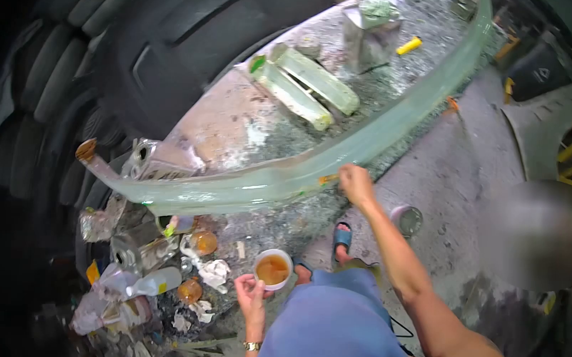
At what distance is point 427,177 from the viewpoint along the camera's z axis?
4.217 feet

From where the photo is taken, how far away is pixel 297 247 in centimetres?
64.4

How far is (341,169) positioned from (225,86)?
573 millimetres

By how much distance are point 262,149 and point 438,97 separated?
0.627 m

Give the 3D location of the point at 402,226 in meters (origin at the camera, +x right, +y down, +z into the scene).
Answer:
(0.649, 0.266, 1.081)

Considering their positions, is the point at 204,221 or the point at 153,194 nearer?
the point at 153,194

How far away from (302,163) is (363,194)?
19.1cm

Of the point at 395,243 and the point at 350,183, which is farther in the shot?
the point at 350,183

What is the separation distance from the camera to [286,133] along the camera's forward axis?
71.3 centimetres

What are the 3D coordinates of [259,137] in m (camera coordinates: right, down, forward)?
(-0.093, -0.140, 0.733)

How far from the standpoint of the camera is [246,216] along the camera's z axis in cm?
69.8

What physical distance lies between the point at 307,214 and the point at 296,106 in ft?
1.053

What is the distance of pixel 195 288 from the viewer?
0.672 metres

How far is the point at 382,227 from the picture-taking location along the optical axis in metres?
0.402

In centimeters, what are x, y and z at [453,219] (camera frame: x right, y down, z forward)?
(118.4, 28.2, 119.6)

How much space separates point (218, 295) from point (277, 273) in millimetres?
336

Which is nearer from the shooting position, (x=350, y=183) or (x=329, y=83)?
(x=350, y=183)

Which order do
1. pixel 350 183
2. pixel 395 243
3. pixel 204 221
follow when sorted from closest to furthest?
pixel 395 243, pixel 350 183, pixel 204 221

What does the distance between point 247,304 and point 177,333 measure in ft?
1.931

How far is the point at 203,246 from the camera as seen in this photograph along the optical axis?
2.225 feet

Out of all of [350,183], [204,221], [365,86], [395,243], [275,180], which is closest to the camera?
[395,243]

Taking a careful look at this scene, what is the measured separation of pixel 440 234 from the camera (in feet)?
3.978

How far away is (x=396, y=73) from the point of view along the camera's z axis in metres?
0.638
